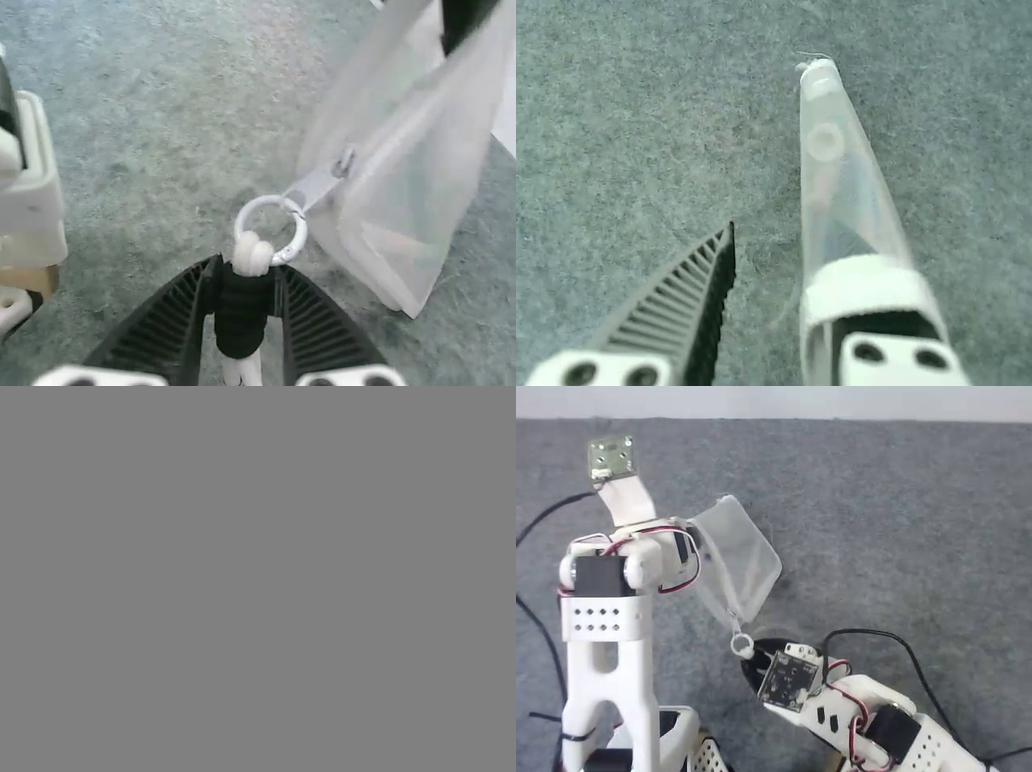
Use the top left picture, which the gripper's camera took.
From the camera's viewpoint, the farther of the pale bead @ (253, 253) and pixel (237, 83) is pixel (237, 83).
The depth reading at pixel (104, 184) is 24 cm.
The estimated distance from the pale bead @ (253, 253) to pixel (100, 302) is 13 cm.
